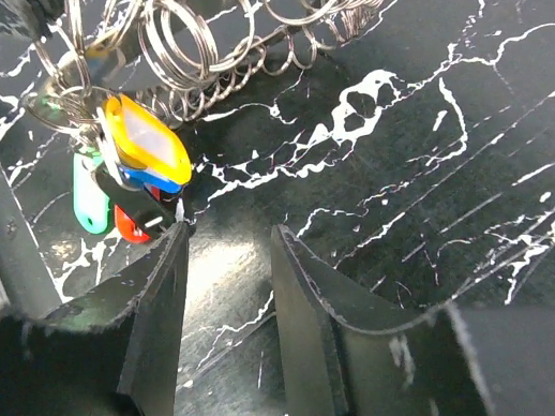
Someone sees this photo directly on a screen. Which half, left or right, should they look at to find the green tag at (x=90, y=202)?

Left

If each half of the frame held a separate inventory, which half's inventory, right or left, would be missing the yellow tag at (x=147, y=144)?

Right

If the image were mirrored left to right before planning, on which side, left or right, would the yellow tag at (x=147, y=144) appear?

Right

